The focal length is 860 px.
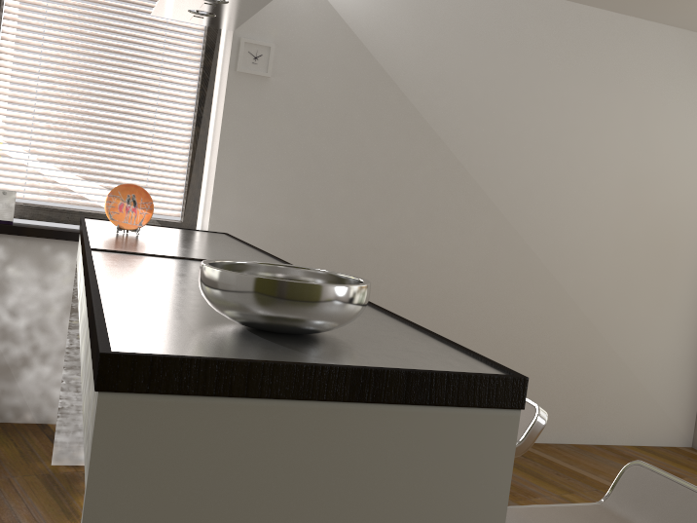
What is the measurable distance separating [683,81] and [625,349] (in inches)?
70.5

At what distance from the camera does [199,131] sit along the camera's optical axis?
486 centimetres

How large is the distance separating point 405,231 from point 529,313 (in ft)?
3.22

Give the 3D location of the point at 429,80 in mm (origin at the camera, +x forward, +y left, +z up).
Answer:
(4950, -471, 1050)

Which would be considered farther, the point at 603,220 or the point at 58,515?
the point at 603,220

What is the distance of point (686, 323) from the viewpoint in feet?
18.7

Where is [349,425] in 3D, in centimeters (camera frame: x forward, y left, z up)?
(131, 0, -25)

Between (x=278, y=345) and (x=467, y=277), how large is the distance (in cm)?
382

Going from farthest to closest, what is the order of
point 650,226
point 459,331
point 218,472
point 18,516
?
point 650,226
point 459,331
point 18,516
point 218,472

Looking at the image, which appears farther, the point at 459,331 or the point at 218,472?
the point at 459,331

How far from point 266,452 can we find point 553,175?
14.1 ft

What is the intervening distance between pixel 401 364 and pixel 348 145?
11.7 ft

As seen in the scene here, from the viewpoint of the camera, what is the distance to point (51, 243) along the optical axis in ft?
15.0

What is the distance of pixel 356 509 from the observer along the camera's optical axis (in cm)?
133

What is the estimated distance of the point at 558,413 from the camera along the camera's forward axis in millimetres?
5456

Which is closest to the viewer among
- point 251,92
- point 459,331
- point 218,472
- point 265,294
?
point 218,472

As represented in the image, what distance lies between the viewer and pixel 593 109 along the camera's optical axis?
17.4 ft

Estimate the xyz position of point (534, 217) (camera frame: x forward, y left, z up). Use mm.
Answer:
(5256, -1149, 270)

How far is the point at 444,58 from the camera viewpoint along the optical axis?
496cm

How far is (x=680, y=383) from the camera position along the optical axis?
225 inches

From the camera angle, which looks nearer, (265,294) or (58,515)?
(265,294)

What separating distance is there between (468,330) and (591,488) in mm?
1147

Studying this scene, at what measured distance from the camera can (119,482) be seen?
1221mm
